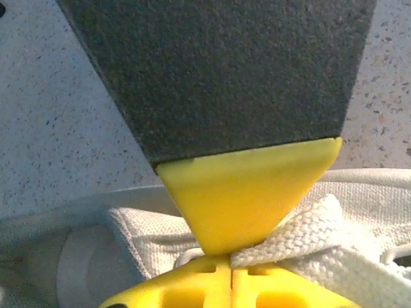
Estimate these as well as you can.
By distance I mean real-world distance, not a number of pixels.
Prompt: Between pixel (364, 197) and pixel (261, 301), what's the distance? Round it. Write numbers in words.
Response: six centimetres

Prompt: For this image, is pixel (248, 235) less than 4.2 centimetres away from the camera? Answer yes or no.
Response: no

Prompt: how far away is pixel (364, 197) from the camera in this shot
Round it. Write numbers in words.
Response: eleven centimetres

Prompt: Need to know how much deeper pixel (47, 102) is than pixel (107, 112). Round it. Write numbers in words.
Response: four centimetres

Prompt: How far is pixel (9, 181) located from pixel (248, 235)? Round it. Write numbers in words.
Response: twenty-seven centimetres

